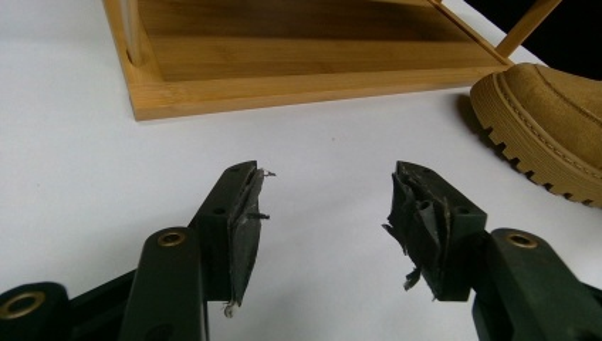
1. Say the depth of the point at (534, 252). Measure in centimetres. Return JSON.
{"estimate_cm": 6.5}
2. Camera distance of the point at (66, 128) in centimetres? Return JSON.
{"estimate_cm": 15.8}
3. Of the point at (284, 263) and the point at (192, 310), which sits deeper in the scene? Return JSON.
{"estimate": "point at (284, 263)"}
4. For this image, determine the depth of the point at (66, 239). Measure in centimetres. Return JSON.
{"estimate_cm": 12.7}
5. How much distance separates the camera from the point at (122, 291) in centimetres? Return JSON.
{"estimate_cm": 6.7}
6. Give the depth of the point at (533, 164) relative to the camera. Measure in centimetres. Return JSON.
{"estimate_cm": 26.4}
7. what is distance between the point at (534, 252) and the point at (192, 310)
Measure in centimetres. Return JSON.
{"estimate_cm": 6.9}
